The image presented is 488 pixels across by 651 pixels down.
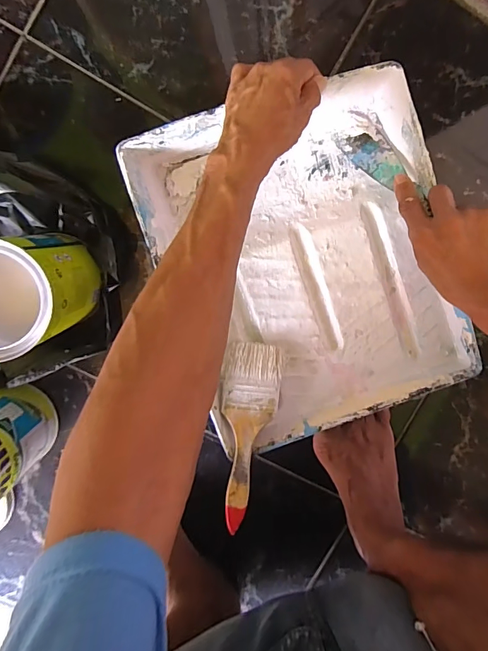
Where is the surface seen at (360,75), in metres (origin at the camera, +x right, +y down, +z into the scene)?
(0.116, -0.248, 0.350)

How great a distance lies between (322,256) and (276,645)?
1.192 ft

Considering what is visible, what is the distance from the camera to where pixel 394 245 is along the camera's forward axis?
0.423m

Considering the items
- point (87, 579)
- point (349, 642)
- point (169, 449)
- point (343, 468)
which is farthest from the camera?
point (343, 468)

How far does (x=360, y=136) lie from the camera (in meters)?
0.406

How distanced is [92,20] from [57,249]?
0.250 metres

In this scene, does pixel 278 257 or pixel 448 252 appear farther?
pixel 278 257

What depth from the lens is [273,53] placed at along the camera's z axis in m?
0.406

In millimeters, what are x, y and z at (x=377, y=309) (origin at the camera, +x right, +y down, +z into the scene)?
(153, -22, 437)

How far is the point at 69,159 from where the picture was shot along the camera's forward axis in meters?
0.452

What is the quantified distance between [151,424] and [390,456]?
0.365 meters

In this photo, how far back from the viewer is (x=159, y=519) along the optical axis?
23.4 centimetres

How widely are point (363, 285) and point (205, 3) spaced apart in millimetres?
355

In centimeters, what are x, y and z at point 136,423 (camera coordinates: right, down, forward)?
(-5.3, 4.8, 23.0)

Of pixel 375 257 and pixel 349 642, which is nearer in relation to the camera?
pixel 349 642

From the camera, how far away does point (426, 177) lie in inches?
14.59

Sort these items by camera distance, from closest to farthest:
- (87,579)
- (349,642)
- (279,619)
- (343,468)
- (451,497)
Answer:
(87,579)
(349,642)
(279,619)
(343,468)
(451,497)

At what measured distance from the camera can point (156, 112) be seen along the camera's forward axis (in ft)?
1.415

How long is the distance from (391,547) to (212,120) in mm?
458

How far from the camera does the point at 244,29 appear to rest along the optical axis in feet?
1.315

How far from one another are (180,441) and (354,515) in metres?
0.316

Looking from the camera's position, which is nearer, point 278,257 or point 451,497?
point 278,257

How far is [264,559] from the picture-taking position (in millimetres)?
569
